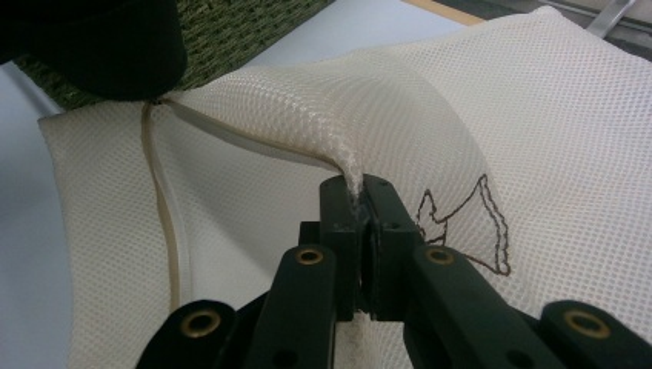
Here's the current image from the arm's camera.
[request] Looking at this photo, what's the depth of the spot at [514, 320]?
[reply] Its depth is about 0.054 m.
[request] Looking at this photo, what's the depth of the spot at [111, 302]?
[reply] Its depth is about 0.202 m.
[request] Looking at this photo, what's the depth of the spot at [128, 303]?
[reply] Its depth is about 0.203 m.
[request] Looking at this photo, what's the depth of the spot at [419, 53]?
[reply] Its depth is about 0.307 m.
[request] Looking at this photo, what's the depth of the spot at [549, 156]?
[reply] Its depth is about 0.251 m.
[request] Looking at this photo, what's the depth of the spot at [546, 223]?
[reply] Its depth is about 0.226 m.
